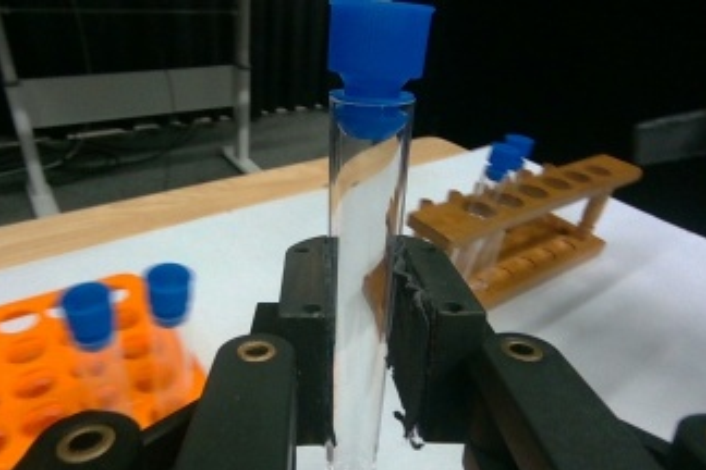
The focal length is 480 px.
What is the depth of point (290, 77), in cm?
243.0
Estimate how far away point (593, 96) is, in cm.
104.0
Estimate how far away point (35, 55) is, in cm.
162.5
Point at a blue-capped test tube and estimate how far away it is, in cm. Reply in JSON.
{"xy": [86, 303], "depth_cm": 14.8}
